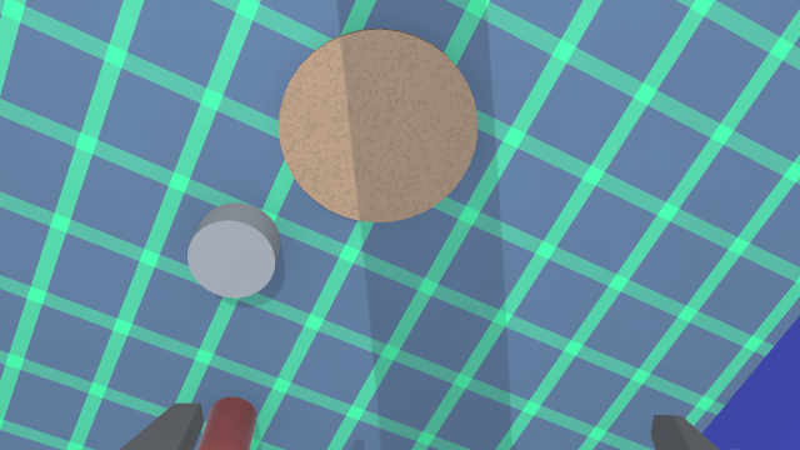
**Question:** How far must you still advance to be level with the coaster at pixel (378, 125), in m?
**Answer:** 0.250 meters

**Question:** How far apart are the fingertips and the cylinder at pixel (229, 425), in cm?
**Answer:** 31.5 centimeters

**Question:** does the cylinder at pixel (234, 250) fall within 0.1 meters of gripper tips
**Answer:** no

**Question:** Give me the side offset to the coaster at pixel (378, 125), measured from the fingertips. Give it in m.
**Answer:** 0.026 meters to the left

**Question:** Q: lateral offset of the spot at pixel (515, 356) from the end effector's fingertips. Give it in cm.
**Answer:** 5.5 centimeters to the right

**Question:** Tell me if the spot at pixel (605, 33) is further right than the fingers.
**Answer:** yes

